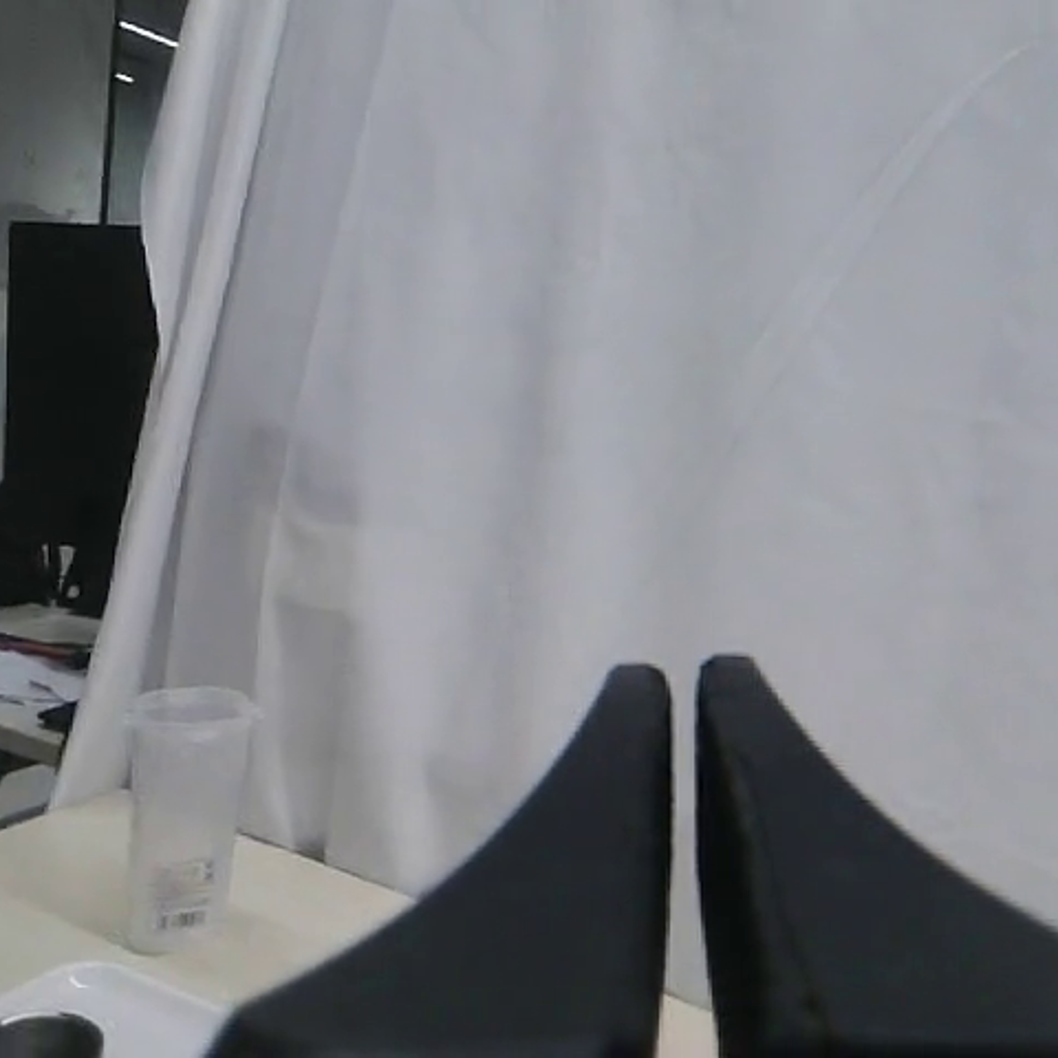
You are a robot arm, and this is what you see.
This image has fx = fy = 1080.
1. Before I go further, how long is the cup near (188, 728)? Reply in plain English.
around 17.3 cm
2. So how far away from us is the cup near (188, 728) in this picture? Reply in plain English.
That's 73.7 cm.
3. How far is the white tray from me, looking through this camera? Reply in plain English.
Roughly 69.3 cm.
